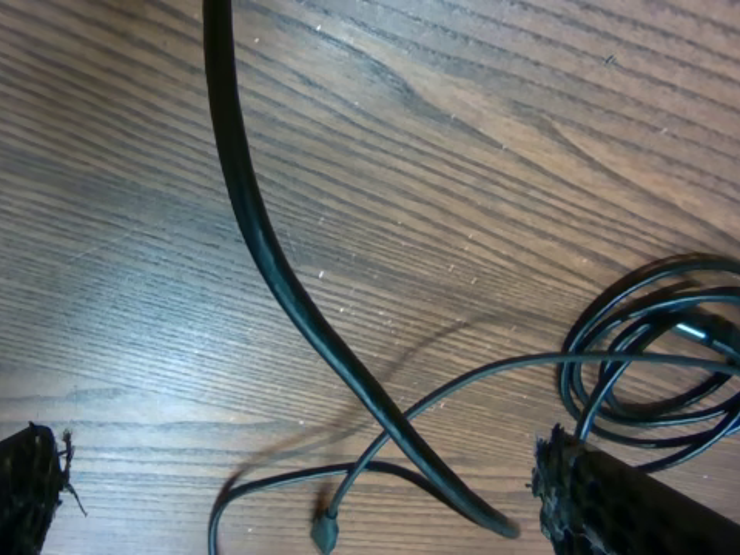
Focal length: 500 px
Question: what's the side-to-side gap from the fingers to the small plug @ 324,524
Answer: 1.0 cm to the right

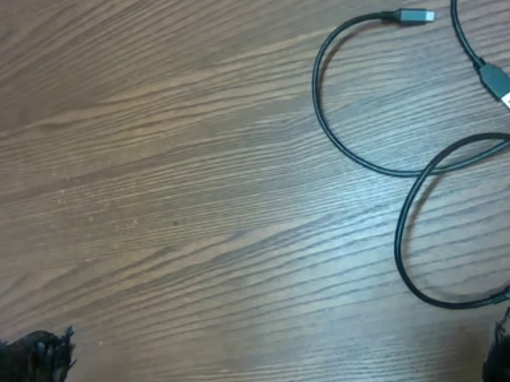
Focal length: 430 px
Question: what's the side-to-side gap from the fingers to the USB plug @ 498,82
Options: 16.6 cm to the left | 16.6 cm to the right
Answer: 16.6 cm to the right

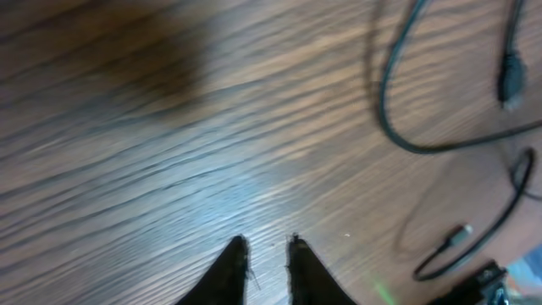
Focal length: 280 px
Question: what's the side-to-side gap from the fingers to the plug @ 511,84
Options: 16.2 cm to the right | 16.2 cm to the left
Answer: 16.2 cm to the right

